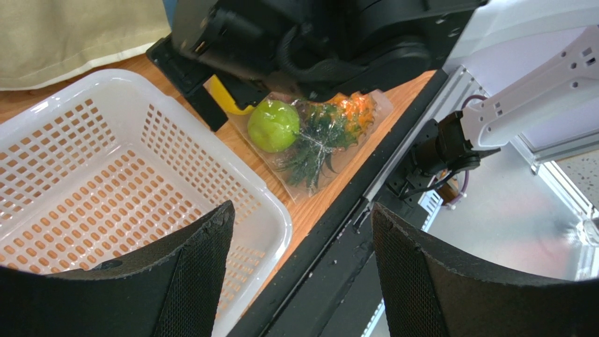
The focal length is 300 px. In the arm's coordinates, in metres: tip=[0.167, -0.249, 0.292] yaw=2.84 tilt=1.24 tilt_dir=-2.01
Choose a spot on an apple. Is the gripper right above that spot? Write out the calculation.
Apple: pixel (273, 125)
Going straight down, the gripper lands at: (222, 252)
Offset right in the image: about 0.042 m
Offset up in the image: about 0.161 m
Image right, in the arm's axes = (cos(yaw), sin(yaw)) = (cos(2.84), sin(2.84)) = (-0.955, 0.297)
Image up, in the arm's axes = (-sin(yaw), cos(yaw)) = (-0.297, -0.955)
Move = offset right * image right + offset up * image up = 0.042 * (-0.955, 0.297) + 0.161 * (-0.297, -0.955) = (-0.088, -0.141) m
New position = tip + move = (0.167, -0.249) + (-0.088, -0.141) = (0.079, -0.390) m
Length of the move = sqrt((-0.088)^2 + (-0.141)^2) = 0.166 m
Lined up (within 0.02 m)? 0.166 >= 0.02, so no
